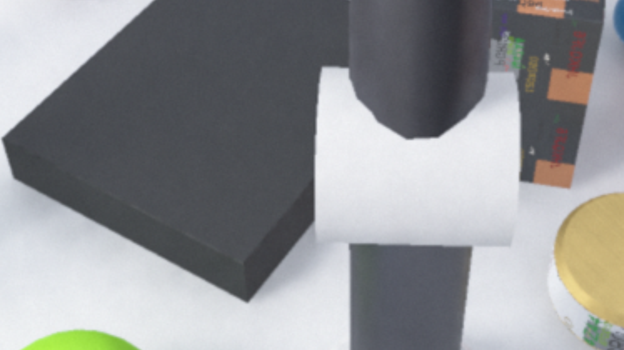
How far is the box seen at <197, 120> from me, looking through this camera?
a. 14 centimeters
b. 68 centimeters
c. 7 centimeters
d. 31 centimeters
b
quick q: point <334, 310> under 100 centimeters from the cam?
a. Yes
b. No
a
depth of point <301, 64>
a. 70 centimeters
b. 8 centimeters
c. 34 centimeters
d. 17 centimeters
a
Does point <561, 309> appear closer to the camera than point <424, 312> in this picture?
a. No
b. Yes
a
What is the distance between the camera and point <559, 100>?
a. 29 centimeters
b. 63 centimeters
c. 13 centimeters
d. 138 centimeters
b
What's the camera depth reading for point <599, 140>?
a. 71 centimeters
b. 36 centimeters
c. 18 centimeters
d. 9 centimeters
a
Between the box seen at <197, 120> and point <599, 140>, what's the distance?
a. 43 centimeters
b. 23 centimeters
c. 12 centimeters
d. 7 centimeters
b
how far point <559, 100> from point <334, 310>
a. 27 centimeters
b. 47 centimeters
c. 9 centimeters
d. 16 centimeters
d
